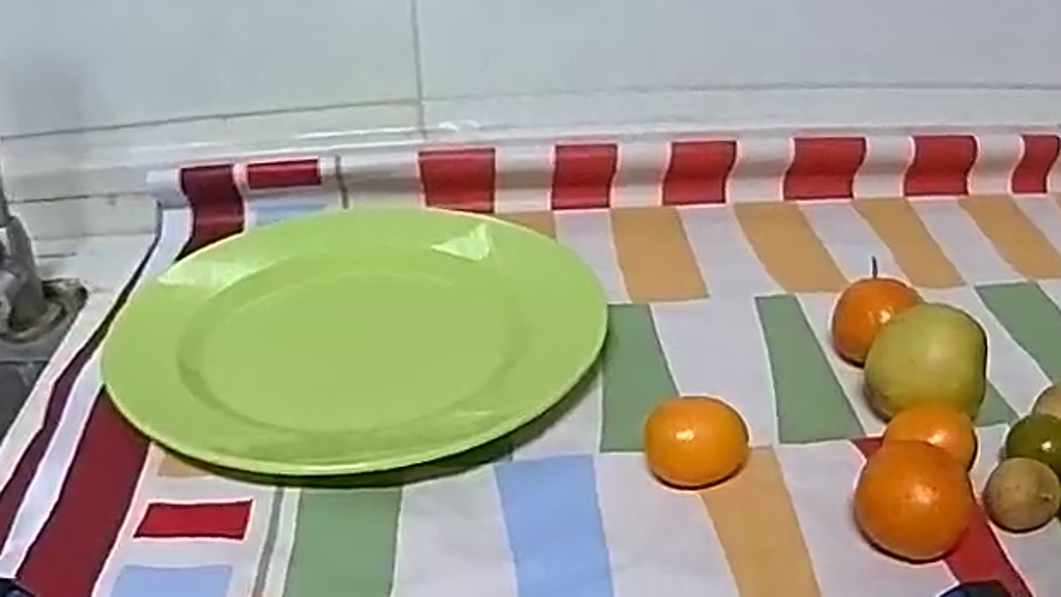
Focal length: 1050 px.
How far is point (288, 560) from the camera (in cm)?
34.3
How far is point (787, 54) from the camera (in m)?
0.569
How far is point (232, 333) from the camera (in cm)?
46.8
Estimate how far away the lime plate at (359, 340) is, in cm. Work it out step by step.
Real span ~ 21.5 cm
Edges: (103, 375), (606, 308)
Span in pixels = sqrt((606 - 103)**2 + (375 - 308)**2) = 507 px
Depth = focal length * real span / span in pixels = 1050 * 21.5 / 507 = 44.5 cm
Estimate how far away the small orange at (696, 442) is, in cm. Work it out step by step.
Real span ~ 3.8 cm
Edges: (643, 442), (748, 442)
Span in pixels = 748 - 643 = 105 px
Depth = focal length * real span / span in pixels = 1050 * 3.8 / 105 = 38.0 cm
